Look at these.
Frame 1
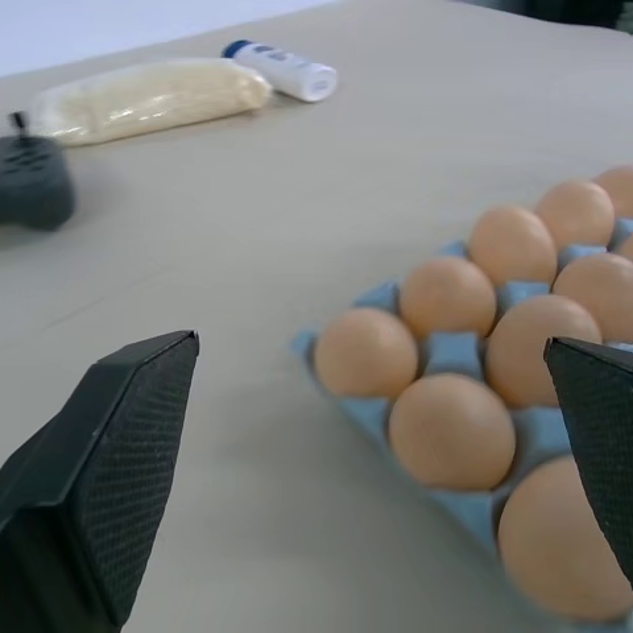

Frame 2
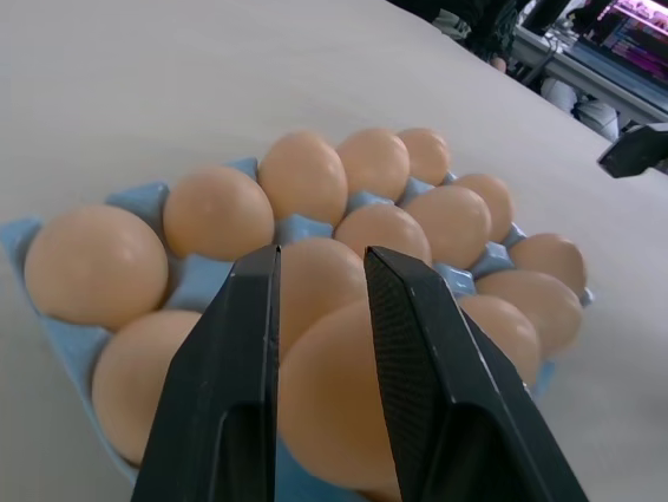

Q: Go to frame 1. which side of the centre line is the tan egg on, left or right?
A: right
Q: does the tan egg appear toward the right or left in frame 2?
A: left
